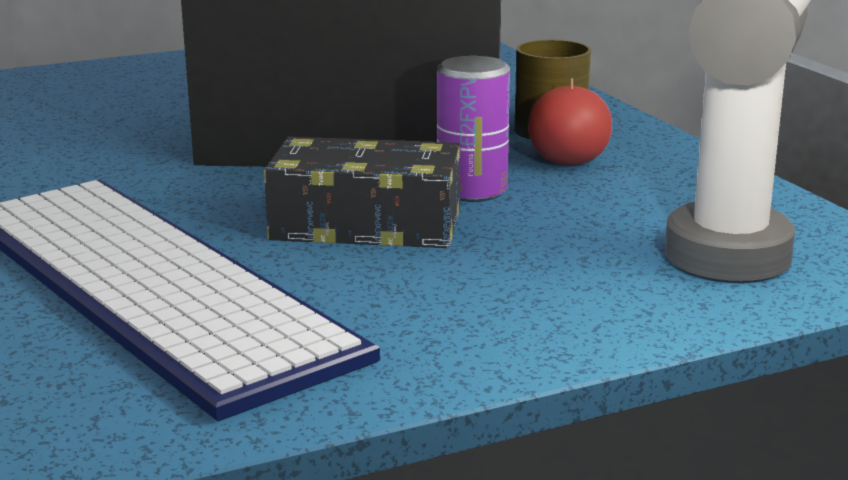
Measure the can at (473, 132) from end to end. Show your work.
True size ≈ 13.1 cm
Edges: (473, 56), (473, 201)
Apparent size = 201 - 56 = 145 px
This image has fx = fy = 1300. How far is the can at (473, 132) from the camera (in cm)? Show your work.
Distance = focal length · true size / apparent size = 1300 · 13.1 / 145 = 117.4 cm
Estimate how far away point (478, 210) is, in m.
1.168
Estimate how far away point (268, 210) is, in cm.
109.4
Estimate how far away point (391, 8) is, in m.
1.210
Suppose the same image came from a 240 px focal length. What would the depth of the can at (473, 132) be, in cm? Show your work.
Distance = focal length · true size / apparent size = 240 · 13.1 / 145 = 21.7 cm
